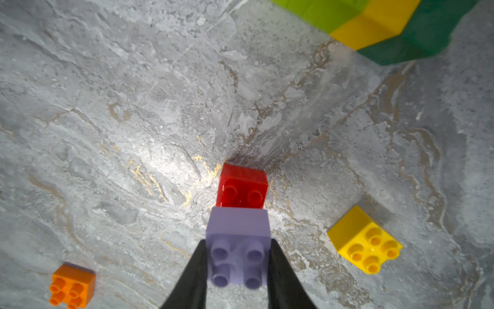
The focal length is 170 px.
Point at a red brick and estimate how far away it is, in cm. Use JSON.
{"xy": [242, 184], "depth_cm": 10.6}
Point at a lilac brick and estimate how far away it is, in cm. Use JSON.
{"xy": [238, 234], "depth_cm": 8.0}
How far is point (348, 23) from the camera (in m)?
0.084
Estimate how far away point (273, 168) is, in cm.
12.8
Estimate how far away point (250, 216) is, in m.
0.092
